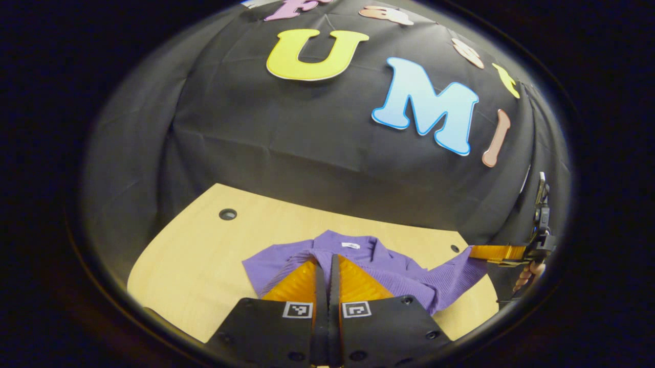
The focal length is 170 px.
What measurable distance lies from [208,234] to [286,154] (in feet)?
1.285

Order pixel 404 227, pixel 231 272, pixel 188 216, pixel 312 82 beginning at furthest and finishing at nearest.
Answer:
1. pixel 404 227
2. pixel 312 82
3. pixel 188 216
4. pixel 231 272

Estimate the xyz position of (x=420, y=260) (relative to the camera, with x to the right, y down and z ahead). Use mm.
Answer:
(322, 283, 440)

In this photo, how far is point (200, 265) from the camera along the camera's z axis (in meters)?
0.257

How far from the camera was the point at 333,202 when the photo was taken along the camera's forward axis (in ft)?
2.016

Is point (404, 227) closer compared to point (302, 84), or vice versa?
point (302, 84)

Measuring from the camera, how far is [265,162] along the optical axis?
570 mm

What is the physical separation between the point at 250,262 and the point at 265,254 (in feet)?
0.159

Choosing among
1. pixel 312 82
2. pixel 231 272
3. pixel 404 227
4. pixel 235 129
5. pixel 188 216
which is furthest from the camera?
pixel 404 227

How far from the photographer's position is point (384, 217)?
63.0cm

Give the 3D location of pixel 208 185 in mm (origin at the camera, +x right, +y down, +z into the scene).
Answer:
(-587, -13, 659)

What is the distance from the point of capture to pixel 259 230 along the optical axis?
43.2 centimetres

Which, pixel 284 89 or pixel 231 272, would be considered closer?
pixel 231 272

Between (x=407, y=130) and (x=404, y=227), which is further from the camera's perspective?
(x=404, y=227)

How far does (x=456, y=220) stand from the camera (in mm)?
618

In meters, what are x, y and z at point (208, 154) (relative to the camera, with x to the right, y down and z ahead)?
(-0.527, -0.172, 0.580)

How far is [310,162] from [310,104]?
0.751 ft

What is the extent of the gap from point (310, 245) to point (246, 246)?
17.5cm

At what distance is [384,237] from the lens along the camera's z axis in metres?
0.540

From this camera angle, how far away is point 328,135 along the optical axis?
0.511m

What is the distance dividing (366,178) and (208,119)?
719 mm

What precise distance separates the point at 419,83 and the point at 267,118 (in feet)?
1.834

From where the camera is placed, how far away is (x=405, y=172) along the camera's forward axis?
20.71 inches
